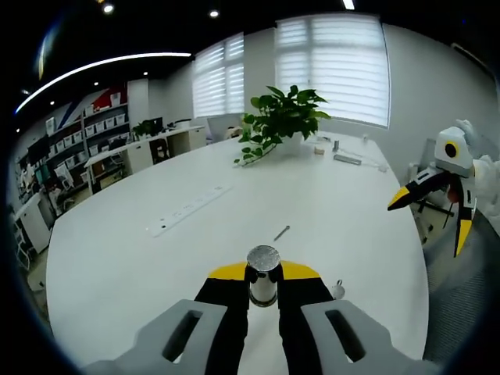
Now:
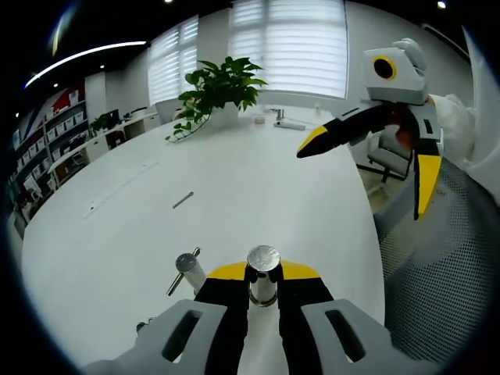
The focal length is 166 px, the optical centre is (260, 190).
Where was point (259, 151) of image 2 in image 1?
[332, 187]
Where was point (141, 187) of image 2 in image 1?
[225, 212]
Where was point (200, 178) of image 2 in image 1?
[289, 211]
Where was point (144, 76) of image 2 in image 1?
[188, 88]
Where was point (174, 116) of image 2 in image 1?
[227, 133]
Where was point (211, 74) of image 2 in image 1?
[279, 102]
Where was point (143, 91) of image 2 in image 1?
[187, 103]
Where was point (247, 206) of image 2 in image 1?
[340, 242]
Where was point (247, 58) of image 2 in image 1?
[312, 90]
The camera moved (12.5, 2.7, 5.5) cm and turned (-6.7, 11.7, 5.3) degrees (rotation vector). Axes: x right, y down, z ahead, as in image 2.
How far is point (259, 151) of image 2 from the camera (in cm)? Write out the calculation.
Match in image 1: (332, 187)
Lens distortion: too large to triangulate
Estimated depth ≈ 48.4 cm
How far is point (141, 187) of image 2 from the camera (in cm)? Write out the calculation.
Match in image 1: (225, 212)
Lens distortion: too large to triangulate
Estimated depth ≈ 32.6 cm
